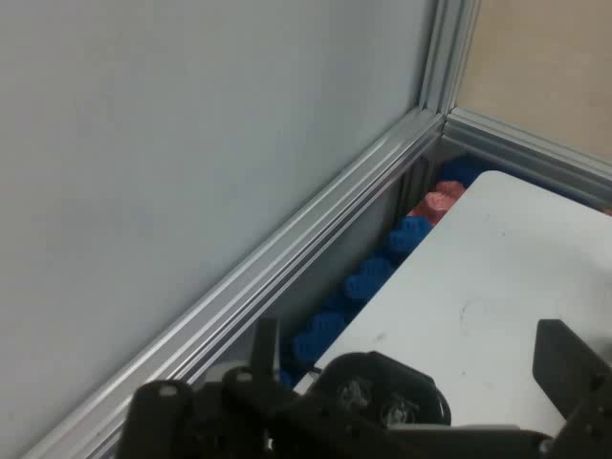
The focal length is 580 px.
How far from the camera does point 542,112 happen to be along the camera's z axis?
96.5cm

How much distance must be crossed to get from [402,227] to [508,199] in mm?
189

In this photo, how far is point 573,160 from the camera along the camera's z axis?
3.106ft

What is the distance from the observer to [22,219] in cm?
43.2

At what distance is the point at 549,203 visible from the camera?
34.65 inches

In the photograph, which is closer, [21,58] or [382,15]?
[21,58]

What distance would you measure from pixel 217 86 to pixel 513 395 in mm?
465

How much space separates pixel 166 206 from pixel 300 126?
0.725ft

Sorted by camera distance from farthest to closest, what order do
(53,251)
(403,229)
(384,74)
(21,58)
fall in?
(403,229) → (384,74) → (53,251) → (21,58)

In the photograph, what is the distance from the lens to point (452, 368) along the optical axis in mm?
679

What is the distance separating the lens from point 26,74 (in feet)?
1.255

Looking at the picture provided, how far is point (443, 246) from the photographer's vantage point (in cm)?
81.3

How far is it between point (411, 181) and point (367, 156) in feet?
0.651

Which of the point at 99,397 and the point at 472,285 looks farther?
the point at 472,285

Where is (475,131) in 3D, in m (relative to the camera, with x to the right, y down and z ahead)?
(0.294, -0.169, 1.010)

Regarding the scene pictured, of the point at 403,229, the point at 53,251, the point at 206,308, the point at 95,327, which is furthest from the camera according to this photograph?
the point at 403,229

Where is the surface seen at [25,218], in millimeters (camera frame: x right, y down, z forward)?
(-209, -8, 433)

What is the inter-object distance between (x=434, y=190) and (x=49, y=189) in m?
0.795

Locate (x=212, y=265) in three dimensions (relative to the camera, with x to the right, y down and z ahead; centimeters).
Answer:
(-11.1, 4.3, 68.3)

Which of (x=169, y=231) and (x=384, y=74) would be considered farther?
(x=384, y=74)

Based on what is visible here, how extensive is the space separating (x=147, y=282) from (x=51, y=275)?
12.2 centimetres

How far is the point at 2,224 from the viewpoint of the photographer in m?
0.419

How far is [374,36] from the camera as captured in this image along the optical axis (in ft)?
2.517
